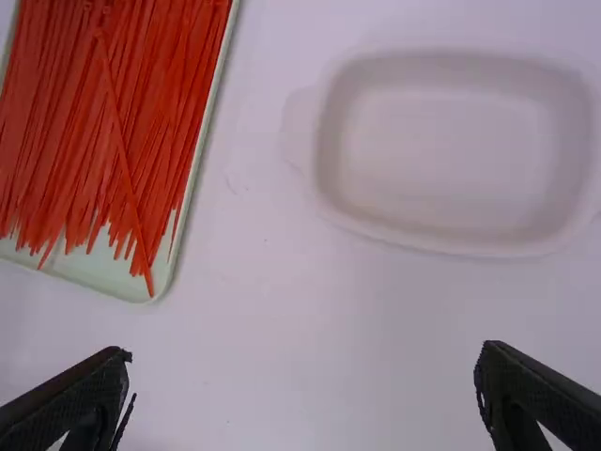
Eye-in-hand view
To line the hand up with the pale dish located at column 451, row 142, how far left or right, and how far up or down? Measure in m.

0.114 metres right, 0.009 metres up

